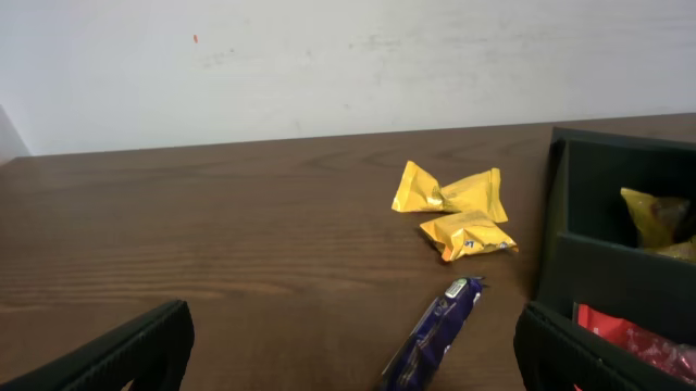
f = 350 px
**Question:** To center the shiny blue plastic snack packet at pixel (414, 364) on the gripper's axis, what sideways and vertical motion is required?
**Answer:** right: 1.6 in, down: 4.6 in

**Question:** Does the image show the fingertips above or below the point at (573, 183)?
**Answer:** below

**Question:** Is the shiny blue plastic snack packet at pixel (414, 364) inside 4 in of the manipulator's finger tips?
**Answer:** no

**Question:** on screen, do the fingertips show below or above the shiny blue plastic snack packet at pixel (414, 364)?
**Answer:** above

